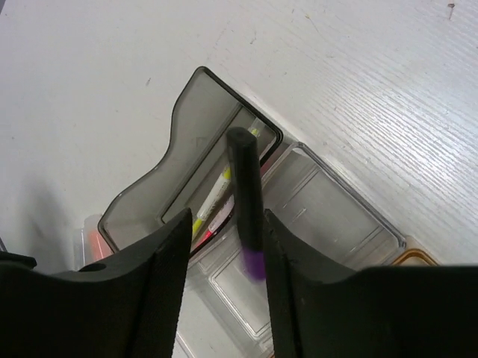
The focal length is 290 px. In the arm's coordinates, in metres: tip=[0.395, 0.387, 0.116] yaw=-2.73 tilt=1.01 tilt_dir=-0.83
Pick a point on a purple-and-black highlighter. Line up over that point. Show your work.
Purple-and-black highlighter: pixel (246, 195)
Where the gripper would land: (254, 212)
Offset right in the image ≈ -0.002 m
Offset up in the image ≈ 0.011 m
Image right, in the arm's axes = (cos(yaw), sin(yaw)) = (cos(-2.73), sin(-2.73)) = (-0.916, -0.400)
Image up, in the arm's axes = (-sin(yaw), cos(yaw)) = (0.400, -0.916)
Move = offset right × image right + offset up × image up = -0.002 × (-0.916, -0.400) + 0.011 × (0.400, -0.916) = (0.006, -0.009) m
New position = tip + move = (0.395, 0.387) + (0.006, -0.009) = (0.401, 0.378) m
Distance to move = √(0.006² + (-0.009)²) = 0.011 m
Lined up to begin with (within 0.02 m)? 0.011 < 0.02, so yes
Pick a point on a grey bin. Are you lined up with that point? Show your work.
Grey bin: pixel (142, 206)
Where the gripper would land: (254, 212)
Offset right in the image ≈ -0.130 m
Offset up in the image ≈ 0.000 m
Image right, in the arm's axes = (cos(yaw), sin(yaw)) = (cos(-2.73), sin(-2.73)) = (-0.916, -0.400)
Image up, in the arm's axes = (-sin(yaw), cos(yaw)) = (0.400, -0.916)
Move = offset right × image right + offset up × image up = -0.130 × (-0.916, -0.400) + 0.000 × (0.400, -0.916) = (0.119, 0.052) m
New position = tip + move = (0.395, 0.387) + (0.119, 0.052) = (0.514, 0.439) m
Distance to move = √(0.119² + 0.052²) = 0.130 m
Lined up (within 0.02 m)? 0.130 ≥ 0.02, so no
